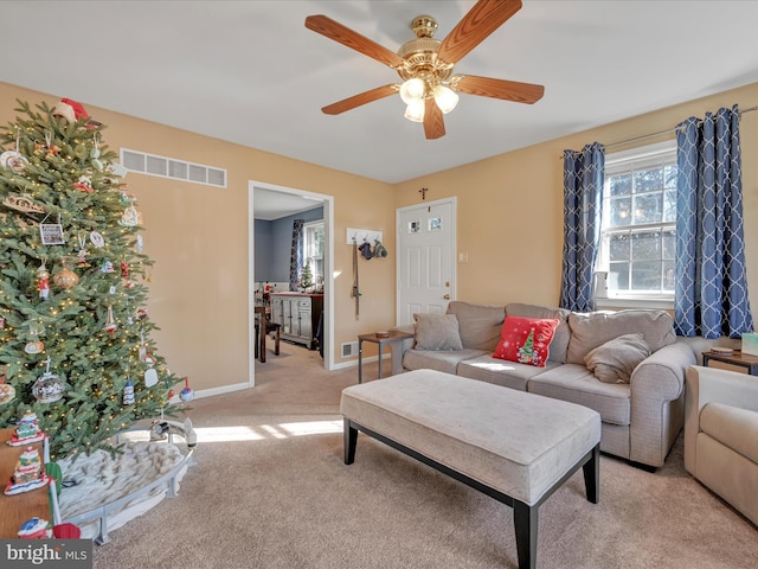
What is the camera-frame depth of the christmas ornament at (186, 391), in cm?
214.6
